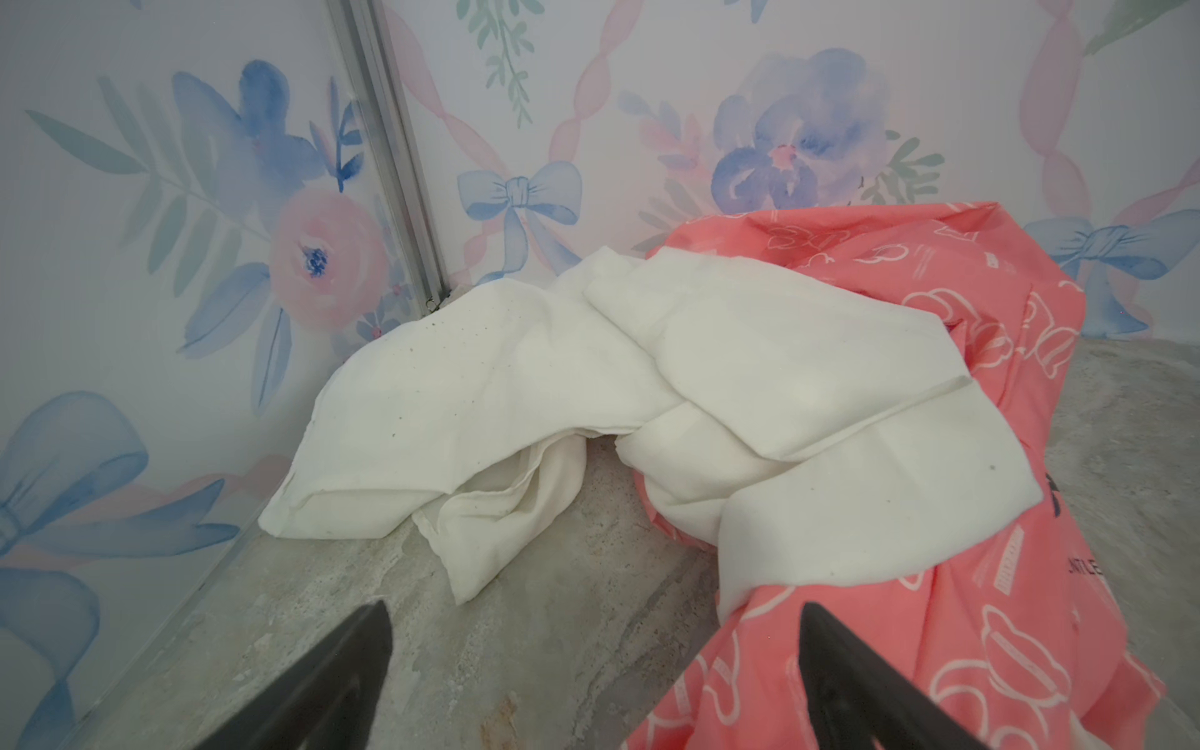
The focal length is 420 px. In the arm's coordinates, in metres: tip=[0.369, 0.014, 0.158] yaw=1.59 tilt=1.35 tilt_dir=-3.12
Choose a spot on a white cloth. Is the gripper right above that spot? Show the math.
White cloth: pixel (650, 377)
Going straight down, the gripper lands: below the picture
Offset right in the picture: about 0.035 m
Offset up in the picture: about 0.144 m
Picture right, in the arm's axes = (cos(yaw), sin(yaw)) = (cos(1.59), sin(1.59)) = (-0.019, 1.000)
Picture up, in the arm's axes = (-sin(yaw), cos(yaw)) = (-1.000, -0.019)
Move = offset right * picture right + offset up * picture up = 0.035 * (-0.019, 1.000) + 0.144 * (-1.000, -0.019) = (-0.145, 0.032) m
New position = tip + move = (0.369, 0.014) + (-0.145, 0.032) = (0.224, 0.046) m
Distance to move = sqrt((-0.145)^2 + 0.032^2) = 0.148 m
Lined up (within 0.02 m)? 0.148 >= 0.02, so no
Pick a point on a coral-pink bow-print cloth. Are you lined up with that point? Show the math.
Coral-pink bow-print cloth: pixel (974, 617)
Going straight down, the gripper lands: below the picture
Offset right in the picture: about 0.150 m
Offset up in the picture: about 0.031 m
Picture right, in the arm's axes = (cos(yaw), sin(yaw)) = (cos(1.59), sin(1.59)) = (-0.019, 1.000)
Picture up, in the arm's axes = (-sin(yaw), cos(yaw)) = (-1.000, -0.019)
Move = offset right * picture right + offset up * picture up = 0.150 * (-0.019, 1.000) + 0.031 * (-1.000, -0.019) = (-0.034, 0.149) m
New position = tip + move = (0.369, 0.014) + (-0.034, 0.149) = (0.335, 0.163) m
Distance to move = sqrt((-0.034)^2 + 0.149^2) = 0.153 m
Lined up (within 0.02 m)? 0.153 >= 0.02, so no
